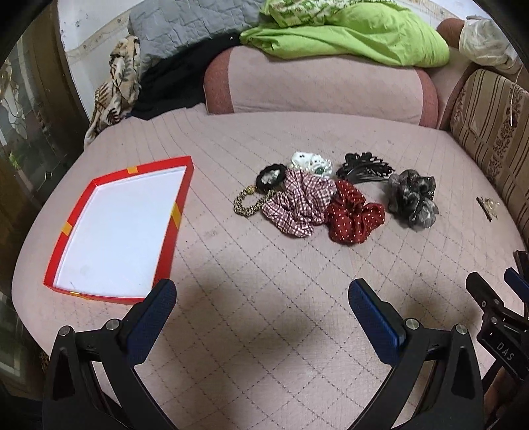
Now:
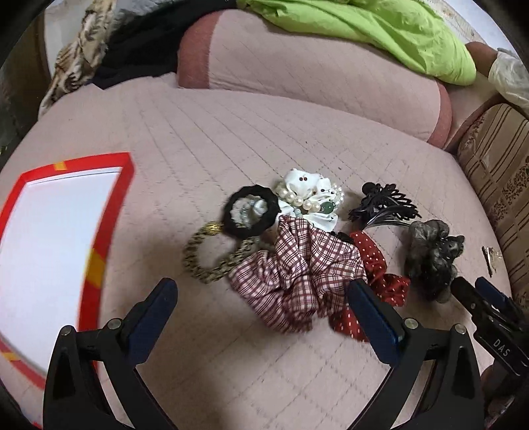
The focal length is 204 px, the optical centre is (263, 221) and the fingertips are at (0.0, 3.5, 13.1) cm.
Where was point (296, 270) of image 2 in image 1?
[296, 193]
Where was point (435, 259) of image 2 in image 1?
[404, 192]
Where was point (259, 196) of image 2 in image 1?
[276, 169]
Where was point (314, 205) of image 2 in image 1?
[310, 169]
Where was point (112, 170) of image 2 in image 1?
[178, 168]
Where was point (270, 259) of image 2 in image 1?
[283, 192]
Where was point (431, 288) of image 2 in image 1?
[409, 216]
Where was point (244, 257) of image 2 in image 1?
[269, 198]
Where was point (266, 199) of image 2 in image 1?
[280, 169]
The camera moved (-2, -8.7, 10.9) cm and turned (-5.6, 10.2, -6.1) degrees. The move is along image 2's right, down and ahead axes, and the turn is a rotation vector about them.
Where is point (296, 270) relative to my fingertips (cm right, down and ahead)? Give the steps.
Same point in image 1: (296, 193)
Lens distortion: small
Corrected for the turn = (296, 193) rotated by (5.6, -10.2, 6.1) degrees = (264, 175)
Parallax in y = 175 - 270 = -95 px
Pixels from centre = 175 - 221 = -46 px
Depth = (focal length * move down - pixels from centre * move ahead) / parallax = (204 * (-8.7) - (-46) * 10.9) / (-95) = (-1774.8 - (-501.4)) / (-95) = -1273.4 / (-95) = 13.4 cm
Right of the camera = (x - centre x) * depth / focal length = (296 - 263) * 13.4 / 204 = 2.2 cm
Down from the camera = (y - centre y) * depth / focal length = (270 - 221) * 13.4 / 204 = 3.2 cm
From the fingertips = (right, down, depth) - fingertips = (2.2, 3.2, 13.4) - (0.0, 3.5, 13.1) = (2.2, -0.3, 0.3) cm
Would closing now pinch that exact spot? maybe
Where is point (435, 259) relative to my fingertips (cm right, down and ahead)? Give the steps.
Same point in image 1: (404, 192)
Lens distortion: too large to triangulate
Depth by eye: about 15.3 cm
Right of the camera: about 17.9 cm
Down from the camera: about 4.0 cm
From the fingertips = (right, down, depth) - fingertips = (17.9, 4.0, 15.3) - (0.0, 3.5, 13.1) = (17.9, 0.5, 2.2) cm
Would closing now pinch that exact spot? no
